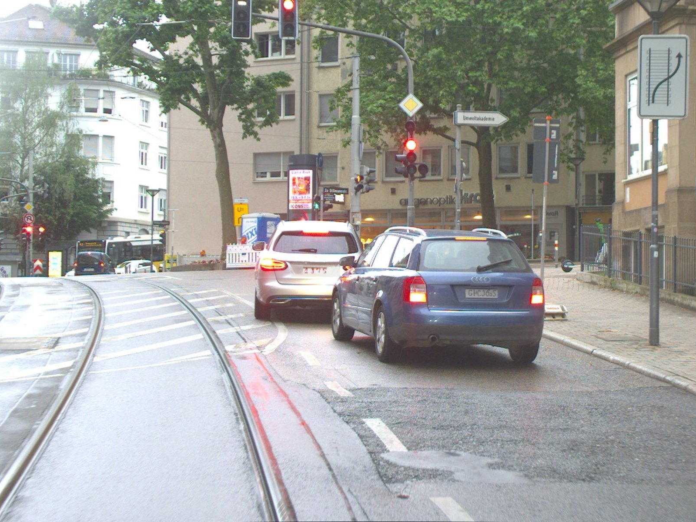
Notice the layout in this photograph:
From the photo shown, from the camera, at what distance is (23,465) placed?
911cm

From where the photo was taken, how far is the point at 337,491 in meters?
8.29

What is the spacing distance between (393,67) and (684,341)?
4009 centimetres

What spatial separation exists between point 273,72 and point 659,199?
47220 millimetres

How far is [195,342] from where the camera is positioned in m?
18.0

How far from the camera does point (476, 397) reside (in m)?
13.0

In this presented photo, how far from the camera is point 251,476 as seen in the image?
342 inches

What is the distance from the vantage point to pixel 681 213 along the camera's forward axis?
91.0ft

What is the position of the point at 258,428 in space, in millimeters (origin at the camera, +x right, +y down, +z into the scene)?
(-643, 1191, 10675)

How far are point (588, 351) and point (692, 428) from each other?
6.36 meters

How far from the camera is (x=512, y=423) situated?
1134 centimetres

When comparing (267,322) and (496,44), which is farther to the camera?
(496,44)

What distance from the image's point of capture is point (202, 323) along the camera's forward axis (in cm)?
2080

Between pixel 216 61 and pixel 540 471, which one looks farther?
pixel 216 61

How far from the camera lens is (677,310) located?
24.4 m

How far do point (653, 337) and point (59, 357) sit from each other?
769 cm

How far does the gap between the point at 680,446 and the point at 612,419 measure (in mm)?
1136

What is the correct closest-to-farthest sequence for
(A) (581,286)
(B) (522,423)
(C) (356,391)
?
(B) (522,423), (C) (356,391), (A) (581,286)

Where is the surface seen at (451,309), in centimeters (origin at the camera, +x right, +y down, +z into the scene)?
(106, 49, 1524)

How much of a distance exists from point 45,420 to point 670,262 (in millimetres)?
19948

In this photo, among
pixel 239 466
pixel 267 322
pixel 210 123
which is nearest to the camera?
pixel 239 466

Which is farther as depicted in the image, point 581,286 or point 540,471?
point 581,286

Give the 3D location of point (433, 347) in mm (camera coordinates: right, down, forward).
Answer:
(896, 904, 15614)
